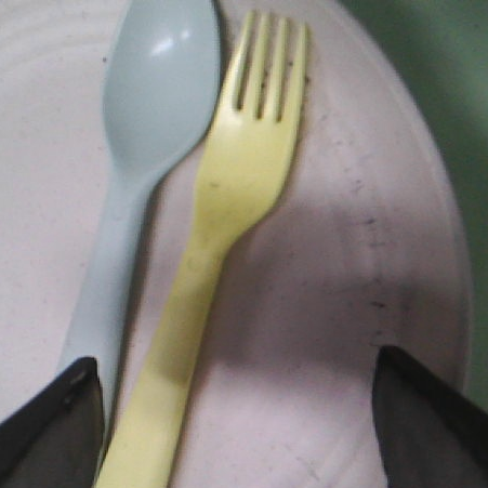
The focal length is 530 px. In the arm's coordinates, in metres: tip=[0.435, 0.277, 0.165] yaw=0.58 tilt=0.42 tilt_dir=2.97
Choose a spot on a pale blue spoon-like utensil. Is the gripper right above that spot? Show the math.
Pale blue spoon-like utensil: at (162, 80)
Going straight down, the gripper lands at: (282, 354)
Offset right in the image ≈ -0.028 m
Offset up in the image ≈ 0.074 m
Image right, in the arm's axes = (cos(yaw), sin(yaw)) = (cos(0.58), sin(0.58)) = (0.836, 0.548)
Image up, in the arm's axes = (-sin(yaw), cos(yaw)) = (-0.548, 0.836)
Move = offset right * image right + offset up * image up = -0.028 * (0.836, 0.548) + 0.074 * (-0.548, 0.836) = (-0.064, 0.047) m
Target = tip + move = (0.435, 0.277) + (-0.064, 0.047) = (0.371, 0.324) m
Distance to move = sqrt((-0.064)^2 + 0.047^2) = 0.079 m
Lined up (within 0.02 m)? 0.079 >= 0.02, so no
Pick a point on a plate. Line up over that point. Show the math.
Plate: at (354, 267)
Going straight down, the gripper lands at: (282, 354)
Offset right in the image ≈ 0.019 m
Offset up in the image ≈ 0.023 m
Image right, in the arm's axes = (cos(yaw), sin(yaw)) = (cos(0.58), sin(0.58)) = (0.836, 0.548)
Image up, in the arm's axes = (-sin(yaw), cos(yaw)) = (-0.548, 0.836)
Move = offset right * image right + offset up * image up = 0.019 * (0.836, 0.548) + 0.023 * (-0.548, 0.836) = (0.003, 0.030) m
Target = tip + move = (0.435, 0.277) + (0.003, 0.030) = (0.438, 0.307) m
Distance to move = sqrt(0.003^2 + 0.030^2) = 0.030 m
Lined up before the move (within 0.02 m)? 0.030 >= 0.02, so no
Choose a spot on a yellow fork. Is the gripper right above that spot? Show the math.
Yellow fork: at (251, 140)
Going straight down, the gripper lands at: (282, 354)
Offset right in the image ≈ -0.005 m
Offset up in the image ≈ 0.057 m
Image right, in the arm's axes = (cos(yaw), sin(yaw)) = (cos(0.58), sin(0.58)) = (0.836, 0.548)
Image up, in the arm's axes = (-sin(yaw), cos(yaw)) = (-0.548, 0.836)
Move = offset right * image right + offset up * image up = -0.005 * (0.836, 0.548) + 0.057 * (-0.548, 0.836) = (-0.035, 0.045) m
Target = tip + move = (0.435, 0.277) + (-0.035, 0.045) = (0.400, 0.322) m
Distance to move = sqrt((-0.035)^2 + 0.045^2) = 0.057 m
Lined up (within 0.02 m)? 0.057 >= 0.02, so no
